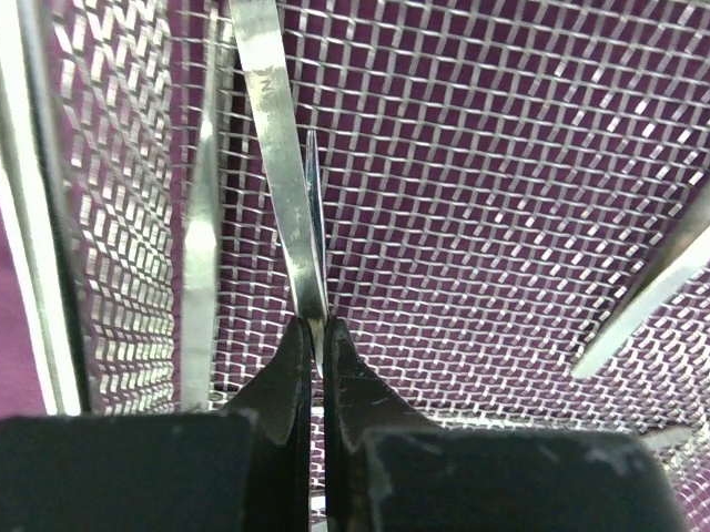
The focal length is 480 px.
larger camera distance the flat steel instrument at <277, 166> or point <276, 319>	point <276, 319>
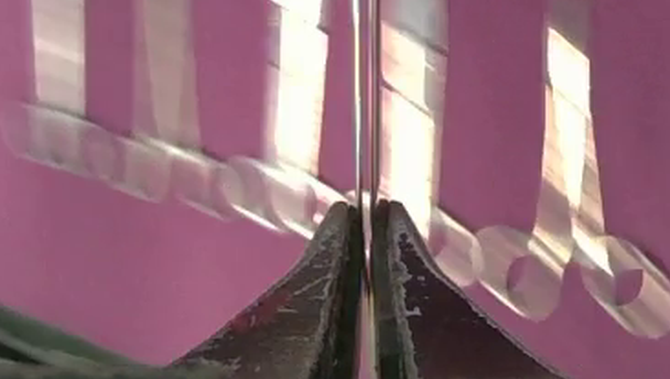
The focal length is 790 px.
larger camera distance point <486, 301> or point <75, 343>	point <75, 343>
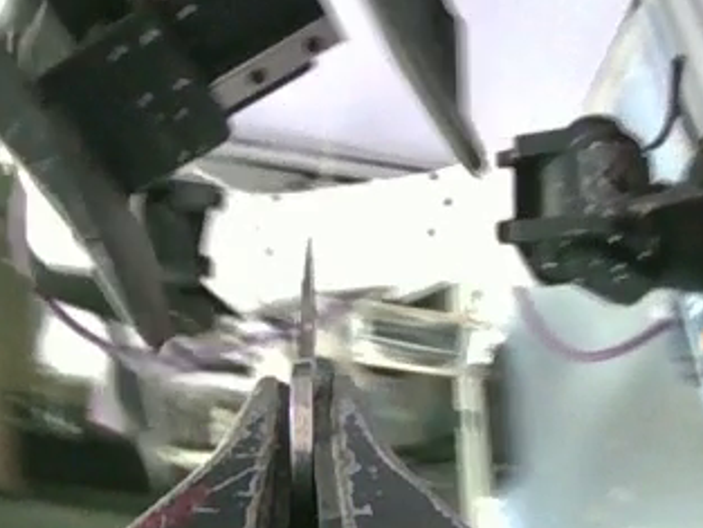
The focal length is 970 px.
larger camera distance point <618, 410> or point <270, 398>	point <618, 410>
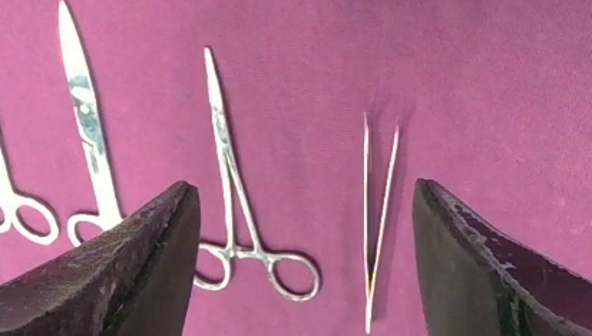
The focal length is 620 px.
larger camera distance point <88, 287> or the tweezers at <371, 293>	the tweezers at <371, 293>
